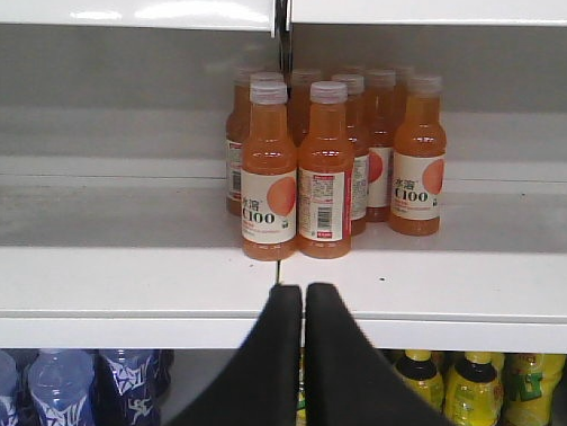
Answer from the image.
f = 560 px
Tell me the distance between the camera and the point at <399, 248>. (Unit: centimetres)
The depth is 66.6 centimeters.
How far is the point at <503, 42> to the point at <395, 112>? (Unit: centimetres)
Roughly 21.3 centimeters in a straight line.
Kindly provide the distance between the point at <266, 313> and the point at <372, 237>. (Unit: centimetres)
approx 60.2 centimeters
